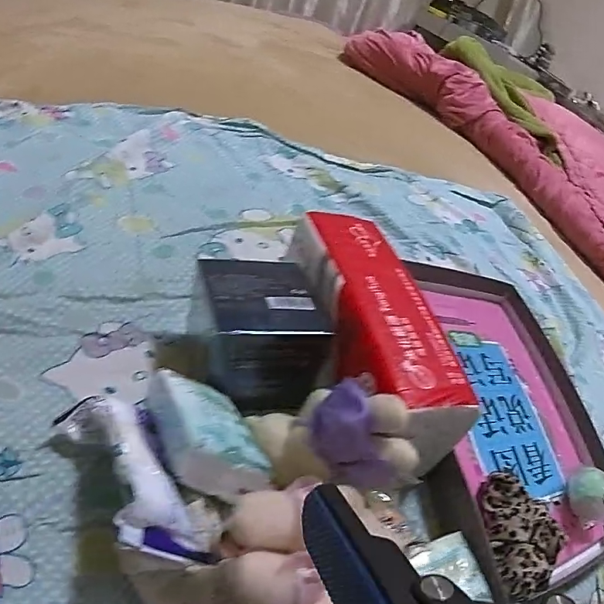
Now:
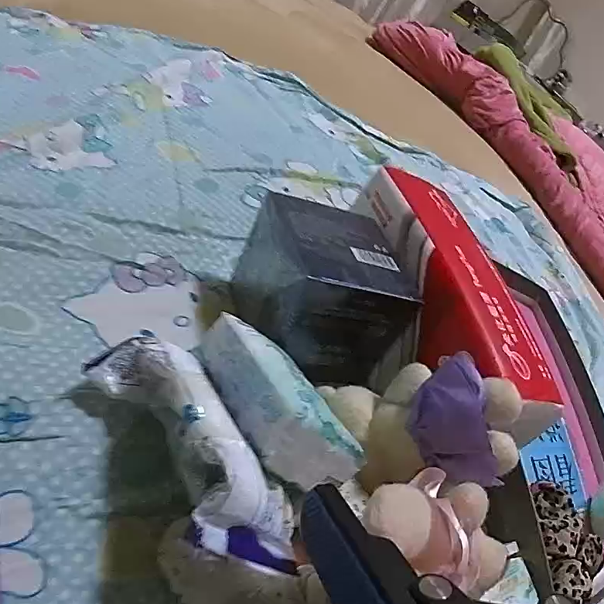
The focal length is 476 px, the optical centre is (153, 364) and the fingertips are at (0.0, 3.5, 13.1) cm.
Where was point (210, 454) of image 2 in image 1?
[125, 478]
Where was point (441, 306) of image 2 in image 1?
[351, 334]
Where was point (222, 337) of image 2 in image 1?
[156, 389]
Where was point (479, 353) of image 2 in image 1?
[381, 372]
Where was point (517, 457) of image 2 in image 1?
[428, 457]
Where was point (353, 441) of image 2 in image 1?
[259, 459]
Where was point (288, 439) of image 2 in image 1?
[194, 463]
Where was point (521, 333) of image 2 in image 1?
[432, 346]
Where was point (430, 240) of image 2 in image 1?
[341, 276]
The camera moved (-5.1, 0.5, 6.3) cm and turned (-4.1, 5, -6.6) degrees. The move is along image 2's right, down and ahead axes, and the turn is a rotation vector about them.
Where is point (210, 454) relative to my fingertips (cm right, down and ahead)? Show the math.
Match in image 1: (125, 478)
Lens distortion: small
Corrected for the turn = (125, 478) rotated by (4.1, -5, 6.6) degrees = (73, 437)
Disparity in x = 73 - 210 = -137 px
Pixels from centre = 73 - 153 = -80 px
Depth = (focal length · move right - pixels from centre · move ahead) / disparity = (476 · (-5.1) - (-80) · 6.3) / (-137) = (-2427.6 - (-504)) / (-137) = -1923.6 / (-137) = 14.0 cm
Right of the camera = (x - centre x) · depth / focal length = (210 - 153) · 14.0 / 476 = 1.7 cm
Down from the camera = (y - centre y) · depth / focal length = (454 - 364) · 14.0 / 476 = 2.6 cm
From the fingertips = (right, down, depth) - fingertips = (1.7, 2.6, 14.0) - (0.0, 3.5, 13.1) = (1.7, -0.9, 0.9) cm
Between the fingers? maybe
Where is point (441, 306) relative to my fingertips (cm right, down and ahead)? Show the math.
Match in image 1: (351, 334)
Lens distortion: too large to triangulate
Depth by eye ≈ 20.7 cm
Right of the camera ≈ 14.5 cm
Down from the camera ≈ -2.9 cm
From the fingertips = (right, down, depth) - fingertips = (14.5, -2.9, 20.7) - (0.0, 3.5, 13.1) = (14.5, -6.4, 7.6) cm
Between the fingers? no
